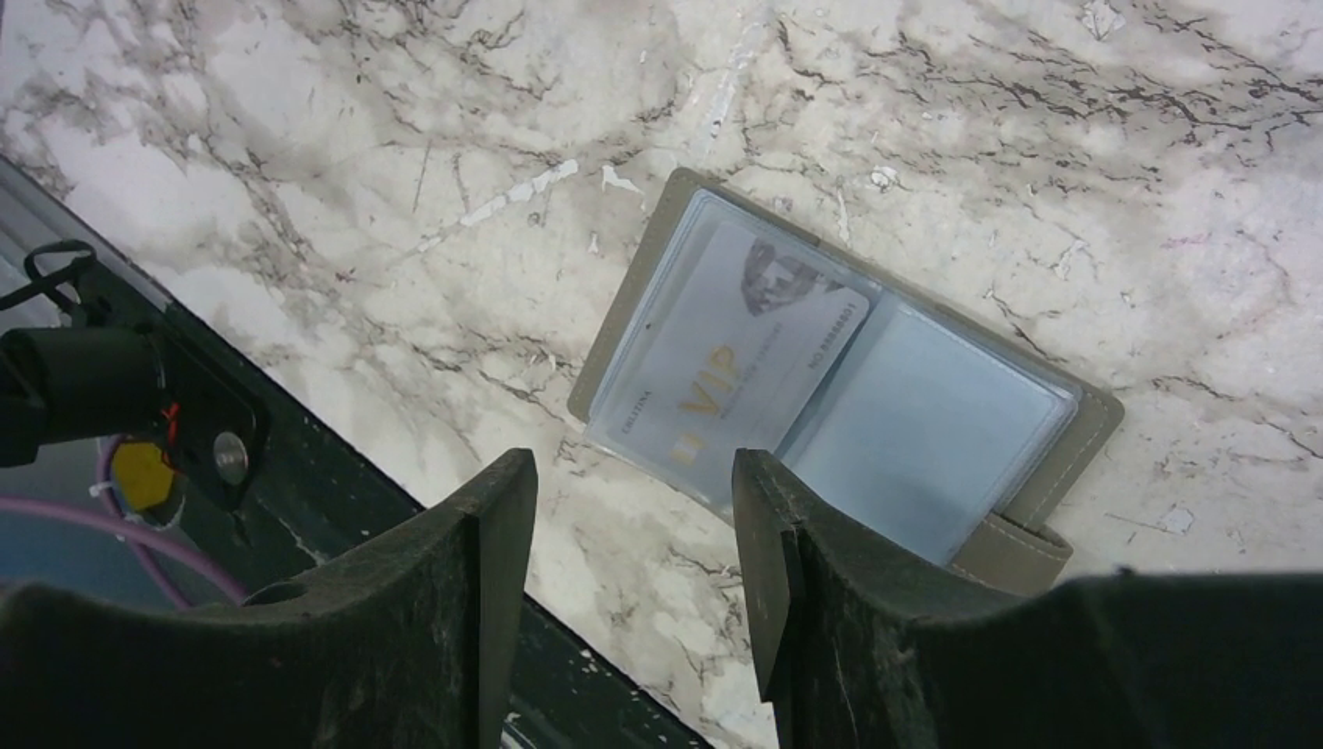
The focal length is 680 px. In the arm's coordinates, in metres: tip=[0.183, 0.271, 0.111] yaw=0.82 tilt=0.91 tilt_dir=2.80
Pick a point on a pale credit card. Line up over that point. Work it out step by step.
Pale credit card: pixel (726, 367)
Going straight down, the gripper lands at: (761, 418)
Error right in the picture ≈ -0.011 m
Error up in the picture ≈ 0.016 m
Picture right, in the arm's axes = (cos(yaw), sin(yaw)) = (cos(0.82), sin(0.82)) = (0.682, 0.731)
Picture up, in the arm's axes = (-sin(yaw), cos(yaw)) = (-0.731, 0.682)
Move = error right × picture right + error up × picture up = -0.011 × (0.682, 0.731) + 0.016 × (-0.731, 0.682) = (-0.019, 0.003) m
New position = tip + move = (0.183, 0.271) + (-0.019, 0.003) = (0.164, 0.274) m
Distance to move = √((-0.019)² + 0.003²) = 0.019 m
Already lined up (within 0.02 m)? 0.019 < 0.02, so yes
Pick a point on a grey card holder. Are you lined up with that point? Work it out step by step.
Grey card holder: pixel (999, 531)
Going straight down, the gripper lands at: (761, 418)
Error right in the picture ≈ 0.073 m
Error up in the picture ≈ -0.029 m
Picture right, in the arm's axes = (cos(yaw), sin(yaw)) = (cos(0.82), sin(0.82)) = (0.682, 0.731)
Picture up, in the arm's axes = (-sin(yaw), cos(yaw)) = (-0.731, 0.682)
Move = error right × picture right + error up × picture up = 0.073 × (0.682, 0.731) + (-0.029) × (-0.731, 0.682) = (0.071, 0.034) m
New position = tip + move = (0.183, 0.271) + (0.071, 0.034) = (0.254, 0.305) m
Distance to move = √(0.071² + 0.034²) = 0.079 m
Lined up (within 0.02 m)? 0.079 ≥ 0.02, so no
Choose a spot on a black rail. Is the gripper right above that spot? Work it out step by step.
Black rail: pixel (187, 422)
Going straight down, the gripper lands at: (761, 418)
Error right in the picture ≈ -0.347 m
Error up in the picture ≈ -0.021 m
Picture right, in the arm's axes = (cos(yaw), sin(yaw)) = (cos(0.82), sin(0.82)) = (0.682, 0.731)
Picture up, in the arm's axes = (-sin(yaw), cos(yaw)) = (-0.731, 0.682)
Move = error right × picture right + error up × picture up = -0.347 × (0.682, 0.731) + (-0.021) × (-0.731, 0.682) = (-0.221, -0.268) m
New position = tip + move = (0.183, 0.271) + (-0.221, -0.268) = (-0.038, 0.003) m
Distance to move = √((-0.221)² + (-0.268)²) = 0.347 m
Lined up (within 0.02 m)? 0.347 ≥ 0.02, so no
